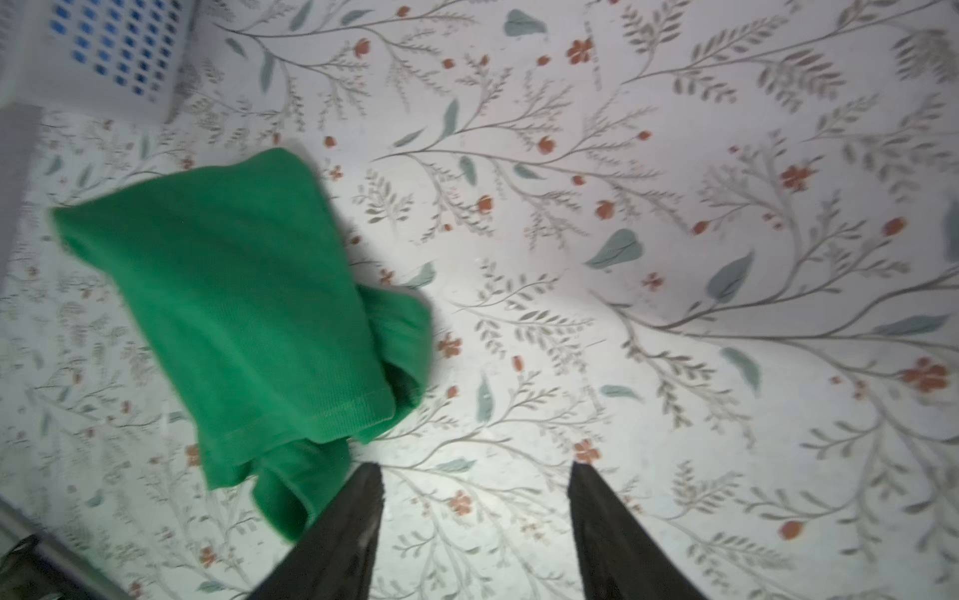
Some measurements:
Would a gripper entering from the left border of the photo reach the white basket located at (x=91, y=57) sooner than one entering from the right border?

Yes

If the green cloth located at (x=291, y=353) must end up exactly halfway across the photo, which way does it travel, left or right?

Right

If something struck the green cloth located at (x=291, y=353) on its left as seen in the photo, would the green cloth located at (x=291, y=353) move toward the middle or the edge of the frame?

The middle

